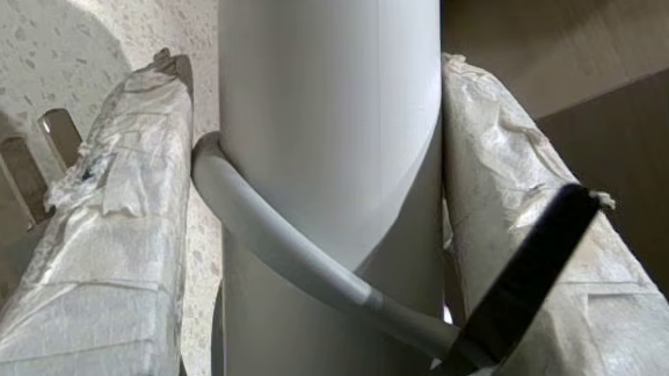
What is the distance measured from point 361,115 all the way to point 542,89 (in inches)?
12.37

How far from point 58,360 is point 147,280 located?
0.046 ft

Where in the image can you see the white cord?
[295, 257]

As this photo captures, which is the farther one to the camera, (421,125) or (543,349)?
(421,125)

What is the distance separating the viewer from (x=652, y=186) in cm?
43.7

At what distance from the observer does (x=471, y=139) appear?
114 millimetres

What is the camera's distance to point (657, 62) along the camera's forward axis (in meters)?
0.379

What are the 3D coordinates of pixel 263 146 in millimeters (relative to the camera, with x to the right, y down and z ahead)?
(-11, -6, 111)

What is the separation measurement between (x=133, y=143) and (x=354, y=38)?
0.116ft

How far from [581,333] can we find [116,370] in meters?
0.050

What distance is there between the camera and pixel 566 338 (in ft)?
0.279

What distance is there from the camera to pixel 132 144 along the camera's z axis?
0.344 ft

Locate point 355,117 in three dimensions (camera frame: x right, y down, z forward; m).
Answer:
(0.003, -0.010, 0.110)

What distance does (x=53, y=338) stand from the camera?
77 millimetres

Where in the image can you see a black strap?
(522, 280)

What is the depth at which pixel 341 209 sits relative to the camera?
11.0cm

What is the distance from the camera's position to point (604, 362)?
0.083m
